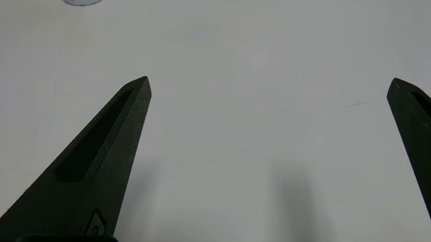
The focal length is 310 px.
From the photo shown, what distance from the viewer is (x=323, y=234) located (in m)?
0.185

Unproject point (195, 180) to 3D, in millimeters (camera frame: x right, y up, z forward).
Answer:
(-13, -40, 213)

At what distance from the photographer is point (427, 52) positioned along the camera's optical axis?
33.4 cm

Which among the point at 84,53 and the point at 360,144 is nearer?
the point at 360,144

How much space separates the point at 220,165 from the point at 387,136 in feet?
0.450

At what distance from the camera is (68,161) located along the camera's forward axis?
0.292 feet

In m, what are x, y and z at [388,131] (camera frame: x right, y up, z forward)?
(0.141, -0.009, 0.245)

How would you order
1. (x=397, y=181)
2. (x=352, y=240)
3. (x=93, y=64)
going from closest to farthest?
1. (x=352, y=240)
2. (x=397, y=181)
3. (x=93, y=64)

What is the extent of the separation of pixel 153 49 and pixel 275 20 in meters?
0.155

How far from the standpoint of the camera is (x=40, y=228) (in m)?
0.071

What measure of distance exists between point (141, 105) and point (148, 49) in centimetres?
22.1

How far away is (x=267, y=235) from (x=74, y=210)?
5.34 inches

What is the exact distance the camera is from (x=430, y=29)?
0.371m

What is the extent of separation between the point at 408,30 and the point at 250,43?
0.686 ft

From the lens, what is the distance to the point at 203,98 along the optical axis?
274mm

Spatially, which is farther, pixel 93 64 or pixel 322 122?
pixel 93 64

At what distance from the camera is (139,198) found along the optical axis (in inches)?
8.03

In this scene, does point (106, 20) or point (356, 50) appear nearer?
point (356, 50)

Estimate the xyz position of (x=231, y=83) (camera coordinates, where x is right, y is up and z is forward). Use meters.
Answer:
(0.015, 0.035, 0.290)

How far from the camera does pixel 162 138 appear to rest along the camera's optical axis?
24.1cm

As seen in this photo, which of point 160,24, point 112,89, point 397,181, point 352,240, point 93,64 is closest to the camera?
point 352,240

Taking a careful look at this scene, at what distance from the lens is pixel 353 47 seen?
337mm

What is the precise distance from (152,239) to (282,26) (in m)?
0.282
